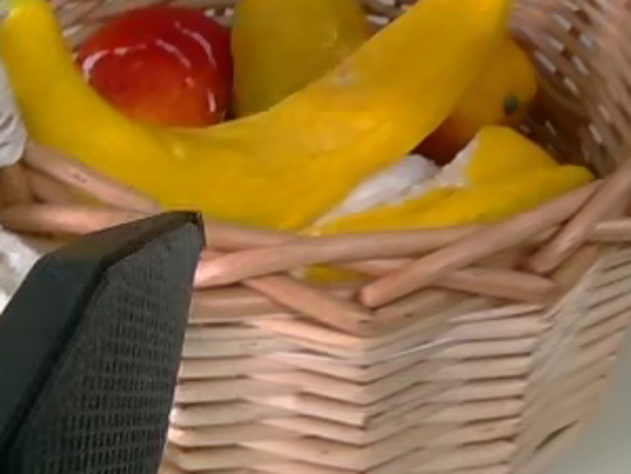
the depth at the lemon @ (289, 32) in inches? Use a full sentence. The distance between the lens and the lemon @ (289, 32) is 10.1 in.
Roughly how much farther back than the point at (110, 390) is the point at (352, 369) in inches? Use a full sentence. The difference in camera distance, the point at (352, 369) minus the point at (110, 390), is 2.9 in.
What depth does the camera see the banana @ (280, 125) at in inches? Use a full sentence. The banana @ (280, 125) appears at a camera distance of 8.6 in.
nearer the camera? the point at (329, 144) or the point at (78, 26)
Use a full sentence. Weighing the point at (329, 144) against the point at (78, 26) for camera distance, the nearer is the point at (329, 144).
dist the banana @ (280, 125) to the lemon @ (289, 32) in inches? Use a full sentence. Taking depth into account, the banana @ (280, 125) and the lemon @ (289, 32) are 2.0 in apart.
